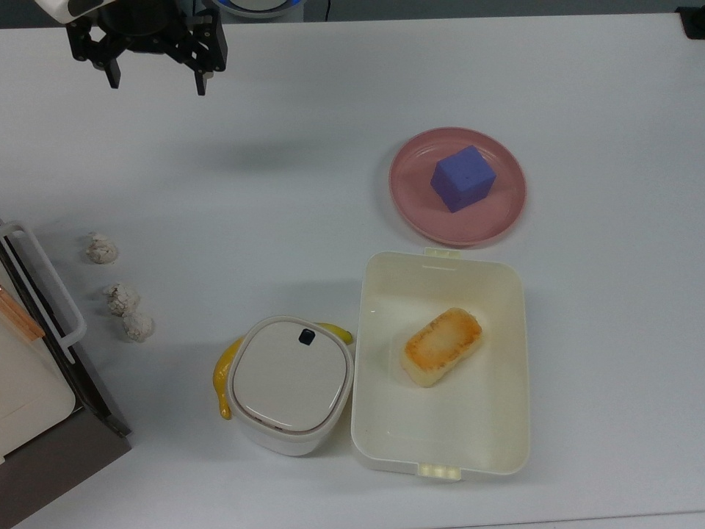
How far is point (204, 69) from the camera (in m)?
0.670
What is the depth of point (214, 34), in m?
0.629
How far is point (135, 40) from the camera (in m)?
0.637
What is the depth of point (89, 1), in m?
0.522
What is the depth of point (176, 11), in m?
0.603
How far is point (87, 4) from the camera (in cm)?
52.4
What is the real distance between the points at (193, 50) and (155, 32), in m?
0.080
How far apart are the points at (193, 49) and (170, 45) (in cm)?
4.1
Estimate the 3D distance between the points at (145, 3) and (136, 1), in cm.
0.8
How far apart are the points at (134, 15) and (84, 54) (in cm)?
11.7
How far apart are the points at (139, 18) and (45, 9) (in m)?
0.084
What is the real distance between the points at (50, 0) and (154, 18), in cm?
9.8
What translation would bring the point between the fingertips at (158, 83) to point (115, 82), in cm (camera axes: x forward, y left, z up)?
-1.2, 4.4, -0.2
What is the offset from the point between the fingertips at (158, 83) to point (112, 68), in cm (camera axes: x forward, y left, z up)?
-2.7, 4.2, 0.8
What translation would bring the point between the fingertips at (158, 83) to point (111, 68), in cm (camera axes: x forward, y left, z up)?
-3.1, 4.3, 0.7
